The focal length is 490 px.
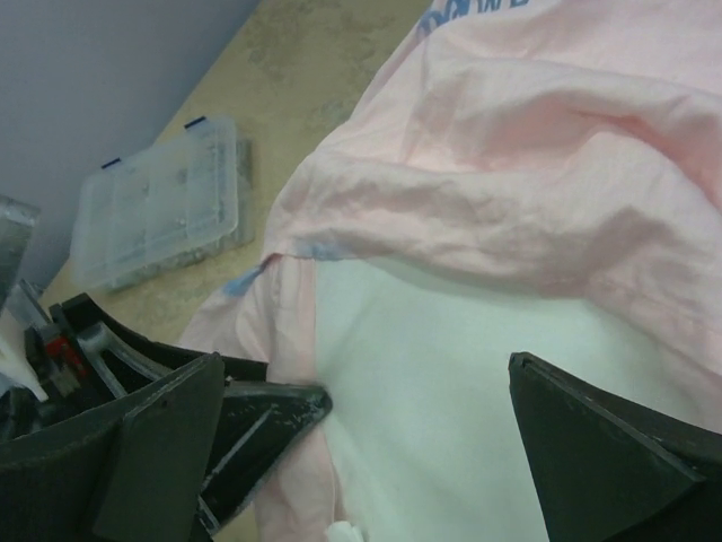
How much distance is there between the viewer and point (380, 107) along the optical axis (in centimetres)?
27.4

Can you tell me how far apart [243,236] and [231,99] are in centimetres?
19.6

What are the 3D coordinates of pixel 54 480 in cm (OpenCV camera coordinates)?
(-4.4, 3.0, 7.0)

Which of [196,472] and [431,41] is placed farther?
[431,41]

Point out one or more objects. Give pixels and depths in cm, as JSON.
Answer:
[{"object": "pillow", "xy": [428, 385], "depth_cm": 21.9}]

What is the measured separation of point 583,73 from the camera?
0.20 meters

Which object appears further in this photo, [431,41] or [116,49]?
[116,49]

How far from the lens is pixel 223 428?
0.708ft

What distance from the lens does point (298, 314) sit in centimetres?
26.6

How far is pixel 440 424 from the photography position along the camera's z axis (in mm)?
210

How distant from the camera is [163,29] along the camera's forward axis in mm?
571

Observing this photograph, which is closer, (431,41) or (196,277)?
(431,41)

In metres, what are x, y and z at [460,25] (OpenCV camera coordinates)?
(0.051, -0.124, 0.248)

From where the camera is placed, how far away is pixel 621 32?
0.20 m

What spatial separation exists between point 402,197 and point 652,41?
123mm

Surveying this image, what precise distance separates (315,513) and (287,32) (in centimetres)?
52.1

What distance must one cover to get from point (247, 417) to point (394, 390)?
6.8cm

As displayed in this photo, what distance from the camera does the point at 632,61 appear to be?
198mm
